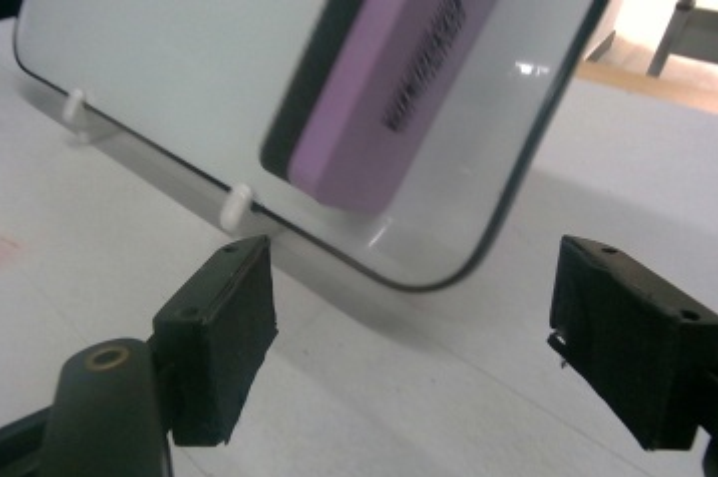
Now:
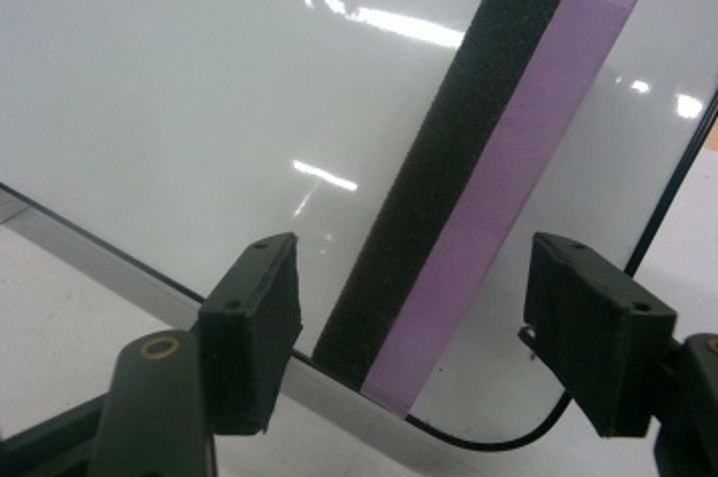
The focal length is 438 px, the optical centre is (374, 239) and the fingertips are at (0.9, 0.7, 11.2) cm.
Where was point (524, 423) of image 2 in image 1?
[450, 265]
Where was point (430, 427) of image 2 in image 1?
[375, 274]
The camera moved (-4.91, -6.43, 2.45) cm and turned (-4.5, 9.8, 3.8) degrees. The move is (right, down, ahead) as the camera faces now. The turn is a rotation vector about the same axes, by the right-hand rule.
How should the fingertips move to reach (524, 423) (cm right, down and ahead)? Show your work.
Same point in image 1: (450, 265)
Lens distortion: small
Corrected for the turn = (450, 265) rotated by (4.5, -9.8, -3.8) degrees = (375, 228)
Parallax in y = 228 − 423 = -195 px
Pixels from centre = 228 − 239 = -11 px
Depth = (focal length × move down − pixels from centre × move ahead) ÷ parallax = (438 × (-6.43) − (-11) × 2.45) ÷ (-195) = (-2816.34 − (-26.95)) ÷ (-195) = -2789.39 ÷ (-195) = 14.3 cm
Right of the camera = (x − centre x) × depth ÷ focal length = (524 − 374) × 14.3 ÷ 438 = 4.9 cm
Down from the camera = (y − centre y) × depth ÷ focal length = (423 − 239) × 14.3 ÷ 438 = 6.0 cm
From the fingertips = (right, down, depth) − fingertips = (4.9, 6.0, 14.3) − (0.9, 0.7, 11.2) = (4.0, 5.3, 3.1) cm
Would the fingertips close on that exact spot? no
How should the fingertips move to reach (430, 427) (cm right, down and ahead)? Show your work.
Same point in image 1: (375, 274)
Lens distortion: small
Corrected for the turn = (375, 274) rotated by (4.5, -9.8, -3.8) degrees = (301, 242)
Parallax in y = 242 − 427 = -185 px
Pixels from centre = 242 − 239 = 3 px
Depth = (focal length × move down − pixels from centre × move ahead) ÷ parallax = (438 × (-6.43) − 3 × 2.45) ÷ (-185) = (-2816.34 − 7.35) ÷ (-185) = -2823.69 ÷ (-185) = 15.3 cm
Right of the camera = (x − centre x) × depth ÷ focal length = (430 − 374) × 15.3 ÷ 438 = 2.0 cm
Down from the camera = (y − centre y) × depth ÷ focal length = (427 − 239) × 15.3 ÷ 438 = 6.6 cm
From the fingertips = (right, down, depth) − fingertips = (2.0, 6.6, 15.3) − (0.9, 0.7, 11.2) = (1.1, 5.9, 4.1) cm
Would the fingertips close on that exact spot? no
